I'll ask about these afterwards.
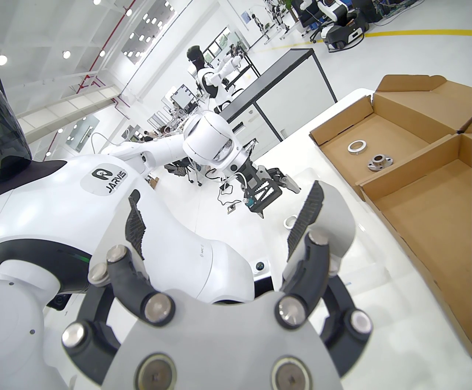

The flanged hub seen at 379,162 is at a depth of 0.43 m.
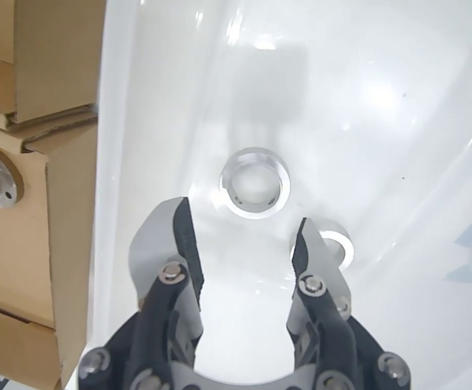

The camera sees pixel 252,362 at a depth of 0.29 m.
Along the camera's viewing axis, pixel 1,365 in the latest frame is 0.25 m out.
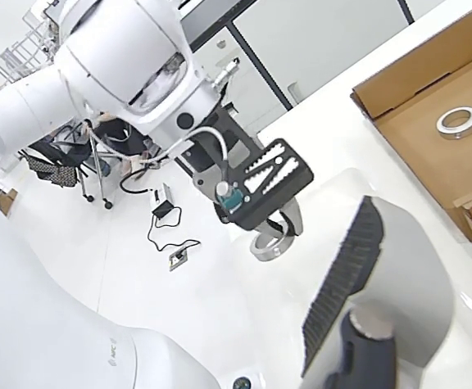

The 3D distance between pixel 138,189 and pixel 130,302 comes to 1.05 m.
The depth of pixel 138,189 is 3.02 m.
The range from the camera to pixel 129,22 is 0.31 m.
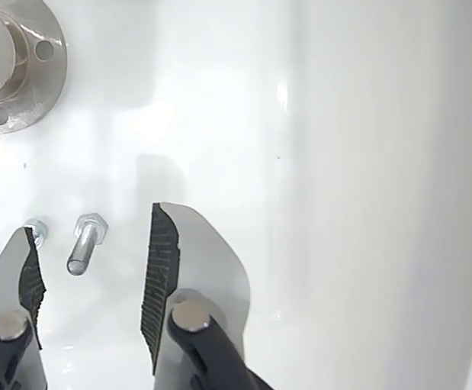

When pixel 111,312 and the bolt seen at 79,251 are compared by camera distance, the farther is pixel 111,312.
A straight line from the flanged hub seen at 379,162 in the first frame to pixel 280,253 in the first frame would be 0.36 m long.
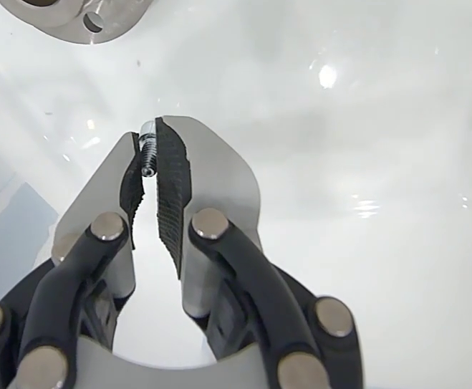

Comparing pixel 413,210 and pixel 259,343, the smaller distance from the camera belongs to pixel 259,343.
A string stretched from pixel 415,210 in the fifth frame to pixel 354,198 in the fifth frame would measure 0.03 m.
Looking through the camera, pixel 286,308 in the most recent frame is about 0.08 m away.
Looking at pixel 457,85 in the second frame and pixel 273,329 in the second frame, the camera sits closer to pixel 457,85 in the second frame.
